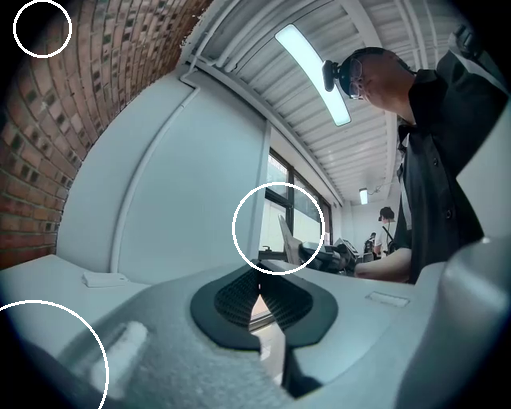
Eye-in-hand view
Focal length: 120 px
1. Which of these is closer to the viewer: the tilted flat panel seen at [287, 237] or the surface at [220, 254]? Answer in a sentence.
When the tilted flat panel seen at [287, 237] and the surface at [220, 254] are compared by distance to the camera, the closer is the tilted flat panel seen at [287, 237].
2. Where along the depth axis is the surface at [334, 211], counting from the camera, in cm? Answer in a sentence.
The distance between the camera and the surface at [334, 211] comes out to 373.9 cm.
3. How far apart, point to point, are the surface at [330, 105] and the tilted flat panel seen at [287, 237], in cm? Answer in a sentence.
As the crow flies, the surface at [330, 105] to the tilted flat panel seen at [287, 237] is 148.9 cm.
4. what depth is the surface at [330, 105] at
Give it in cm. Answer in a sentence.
The photo places the surface at [330, 105] at a depth of 96.2 cm.
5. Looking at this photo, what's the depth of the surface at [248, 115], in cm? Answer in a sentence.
The surface at [248, 115] sits 130.6 cm from the camera.
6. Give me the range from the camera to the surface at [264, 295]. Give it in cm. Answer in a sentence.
From where the picture was taken, the surface at [264, 295] is about 9.2 cm away.
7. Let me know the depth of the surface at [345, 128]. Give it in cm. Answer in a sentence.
Seen from the camera, the surface at [345, 128] lies at a depth of 155.5 cm.
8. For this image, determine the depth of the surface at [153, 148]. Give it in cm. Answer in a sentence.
From the viewpoint of this photo, the surface at [153, 148] is 58.2 cm away.
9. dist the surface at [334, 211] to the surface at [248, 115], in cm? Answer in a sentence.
The straight-line distance between the surface at [334, 211] and the surface at [248, 115] is 397.3 cm.
